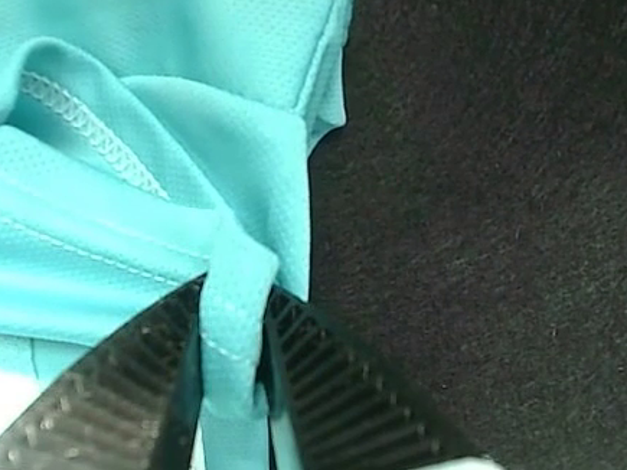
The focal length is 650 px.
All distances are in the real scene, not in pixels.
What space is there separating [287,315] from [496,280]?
0.256 feet

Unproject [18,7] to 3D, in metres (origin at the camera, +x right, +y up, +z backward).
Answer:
(-0.066, 0.051, -0.139)

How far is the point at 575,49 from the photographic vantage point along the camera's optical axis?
0.171m

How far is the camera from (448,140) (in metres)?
0.171

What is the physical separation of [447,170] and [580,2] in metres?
0.054

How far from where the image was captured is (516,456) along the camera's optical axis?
0.622 feet

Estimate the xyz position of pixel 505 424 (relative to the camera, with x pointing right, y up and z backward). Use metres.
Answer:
(0.052, -0.051, -0.187)

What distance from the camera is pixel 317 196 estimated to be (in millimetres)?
169

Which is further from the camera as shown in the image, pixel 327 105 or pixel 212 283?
pixel 327 105

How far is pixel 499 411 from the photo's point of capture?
187 millimetres

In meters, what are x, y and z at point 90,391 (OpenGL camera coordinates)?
(-0.033, -0.023, -0.096)

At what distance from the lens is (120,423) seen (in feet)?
0.299

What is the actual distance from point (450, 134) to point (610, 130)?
4.2 centimetres

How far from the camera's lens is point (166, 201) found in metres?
0.146

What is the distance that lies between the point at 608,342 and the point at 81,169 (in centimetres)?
14.5

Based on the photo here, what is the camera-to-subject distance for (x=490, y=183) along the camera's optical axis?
174mm

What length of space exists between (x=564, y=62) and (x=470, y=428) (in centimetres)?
10.0

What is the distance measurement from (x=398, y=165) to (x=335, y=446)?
0.094 metres

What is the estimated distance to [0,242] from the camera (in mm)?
136

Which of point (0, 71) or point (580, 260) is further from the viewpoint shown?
point (580, 260)
